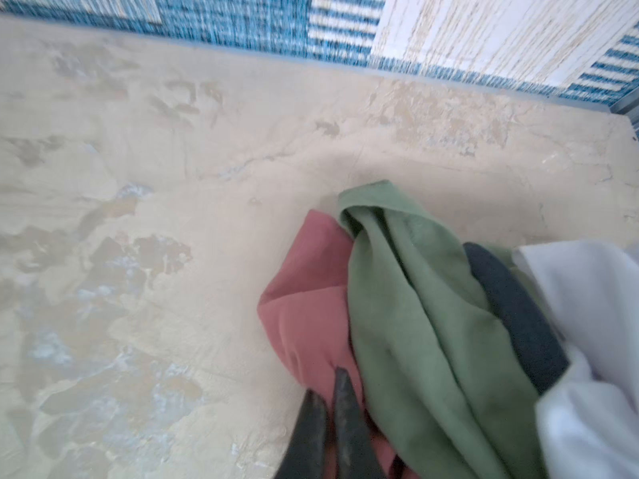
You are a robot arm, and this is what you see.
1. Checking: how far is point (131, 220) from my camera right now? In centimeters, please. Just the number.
19.3
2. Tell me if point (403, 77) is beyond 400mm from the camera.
No.
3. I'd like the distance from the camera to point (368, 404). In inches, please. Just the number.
4.3
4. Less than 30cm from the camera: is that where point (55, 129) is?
Yes.
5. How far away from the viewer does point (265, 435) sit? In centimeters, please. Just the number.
16.4
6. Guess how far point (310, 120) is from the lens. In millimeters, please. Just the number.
242
